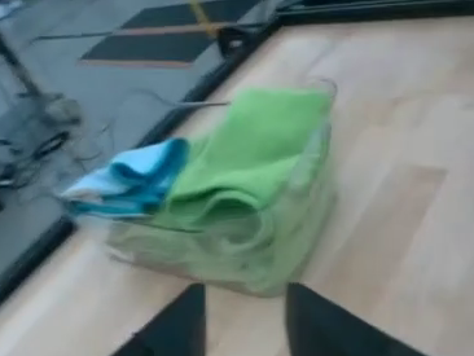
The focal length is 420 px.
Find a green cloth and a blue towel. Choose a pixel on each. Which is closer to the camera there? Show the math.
Green cloth: at (229, 233), depth ≈ 30.7 cm
Blue towel: at (121, 190), depth ≈ 38.0 cm
Depths: 30.7 < 38.0
Closer to the camera: green cloth
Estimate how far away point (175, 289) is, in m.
0.397
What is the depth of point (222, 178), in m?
0.301
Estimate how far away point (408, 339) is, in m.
0.289
